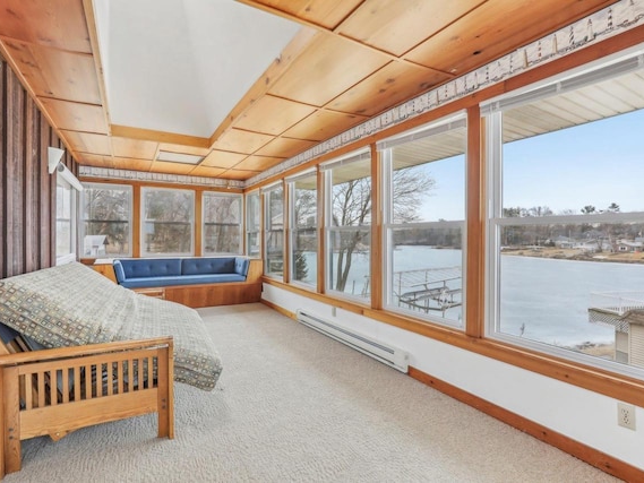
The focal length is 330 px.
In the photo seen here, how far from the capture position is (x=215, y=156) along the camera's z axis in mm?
4741

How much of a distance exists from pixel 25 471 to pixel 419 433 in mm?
2068

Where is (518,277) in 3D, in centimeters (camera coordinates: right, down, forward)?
(132, 24, 223)

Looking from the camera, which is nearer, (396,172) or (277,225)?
(396,172)

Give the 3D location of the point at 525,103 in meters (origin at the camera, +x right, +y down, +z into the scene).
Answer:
(1.27, -0.86, 2.07)

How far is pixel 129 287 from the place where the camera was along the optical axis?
4860 mm

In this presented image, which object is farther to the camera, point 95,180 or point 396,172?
point 95,180

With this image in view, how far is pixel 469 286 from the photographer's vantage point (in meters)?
2.40

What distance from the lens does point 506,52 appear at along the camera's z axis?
6.84ft

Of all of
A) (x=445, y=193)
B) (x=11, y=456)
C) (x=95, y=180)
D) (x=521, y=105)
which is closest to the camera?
(x=11, y=456)

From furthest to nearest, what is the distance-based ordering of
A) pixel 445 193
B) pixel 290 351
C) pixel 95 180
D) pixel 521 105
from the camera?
pixel 95 180 → pixel 290 351 → pixel 445 193 → pixel 521 105

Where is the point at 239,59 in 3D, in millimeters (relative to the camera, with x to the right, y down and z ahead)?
(-723, -1596, 2911)

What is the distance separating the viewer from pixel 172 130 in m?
3.98

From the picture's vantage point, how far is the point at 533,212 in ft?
6.98

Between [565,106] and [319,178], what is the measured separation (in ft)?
8.78

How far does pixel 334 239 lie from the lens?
13.7ft

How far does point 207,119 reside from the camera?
12.8 ft

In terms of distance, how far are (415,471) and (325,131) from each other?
3169mm

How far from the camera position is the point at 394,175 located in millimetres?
3251

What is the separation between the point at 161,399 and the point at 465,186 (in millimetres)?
2451

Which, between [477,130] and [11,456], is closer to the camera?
[11,456]

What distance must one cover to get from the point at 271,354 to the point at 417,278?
5.23 feet

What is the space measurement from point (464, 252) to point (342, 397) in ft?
4.60
